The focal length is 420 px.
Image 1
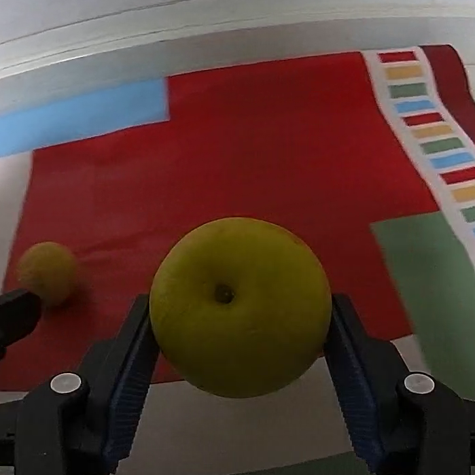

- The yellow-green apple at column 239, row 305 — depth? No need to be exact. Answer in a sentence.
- Relative to the camera, the yellow-green apple at column 239, row 305 sits at a depth of 9 centimeters.
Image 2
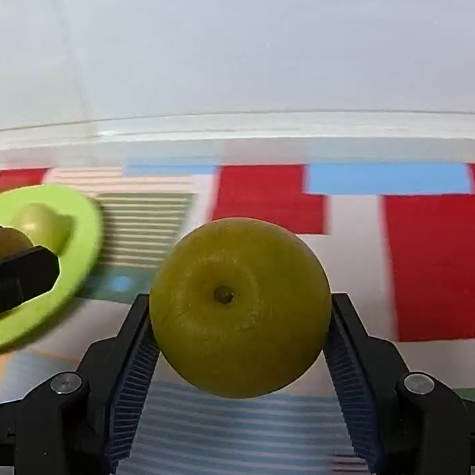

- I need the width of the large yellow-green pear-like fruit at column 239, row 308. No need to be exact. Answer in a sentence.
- A gripper closing on the large yellow-green pear-like fruit at column 239, row 308 needs an opening of about 4 centimeters.
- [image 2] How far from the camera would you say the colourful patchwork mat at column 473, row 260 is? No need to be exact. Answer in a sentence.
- The colourful patchwork mat at column 473, row 260 is at a depth of 29 centimeters.
